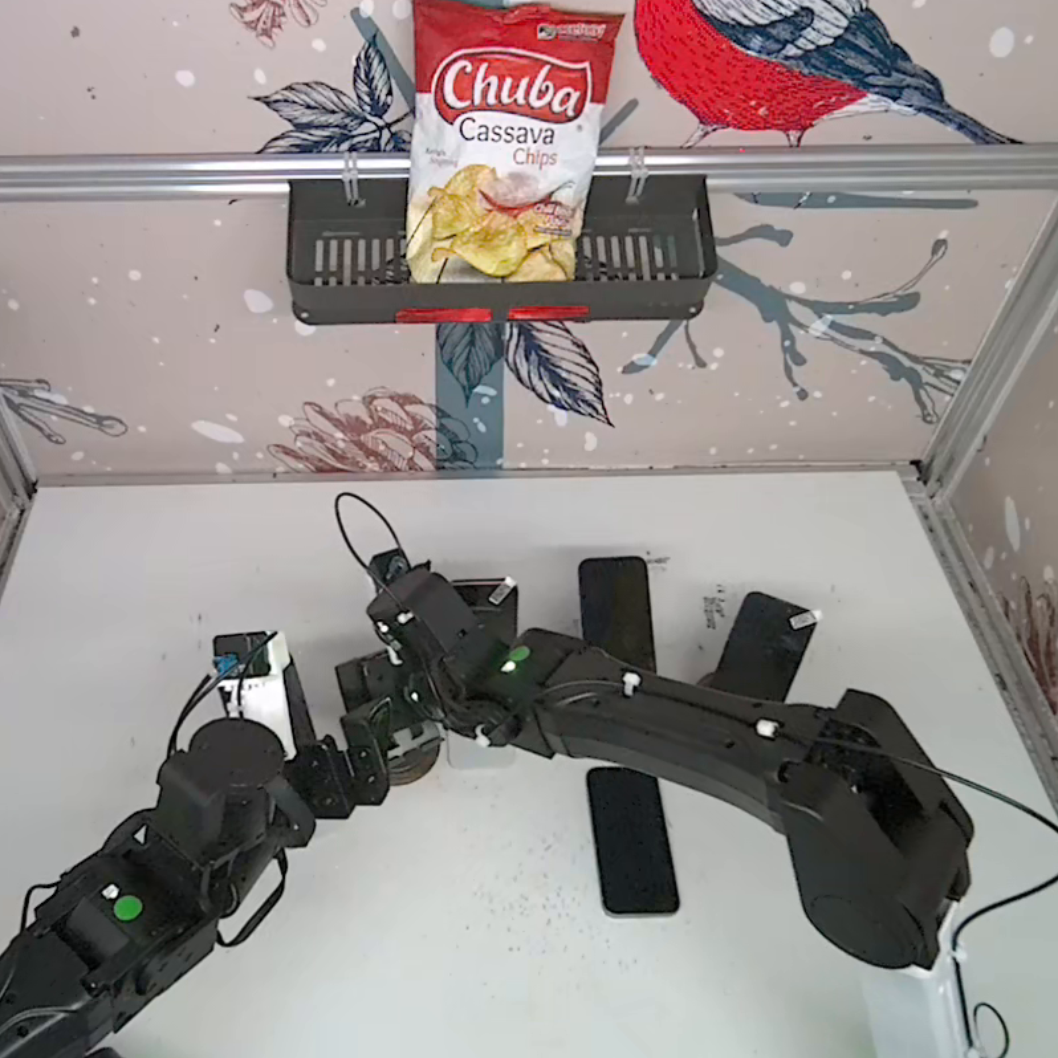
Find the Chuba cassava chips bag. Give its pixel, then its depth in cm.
(503, 94), 84.2 cm
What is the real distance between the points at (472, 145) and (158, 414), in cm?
54.7
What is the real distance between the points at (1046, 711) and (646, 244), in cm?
67.7
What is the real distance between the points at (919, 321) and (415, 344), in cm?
57.9
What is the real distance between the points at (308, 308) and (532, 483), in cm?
43.8
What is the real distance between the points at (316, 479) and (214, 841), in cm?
75.3
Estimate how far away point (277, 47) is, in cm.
89.4
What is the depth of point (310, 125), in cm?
94.5
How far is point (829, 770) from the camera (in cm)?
54.3
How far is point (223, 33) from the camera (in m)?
0.880
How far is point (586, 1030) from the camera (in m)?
0.830
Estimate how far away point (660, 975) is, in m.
0.847
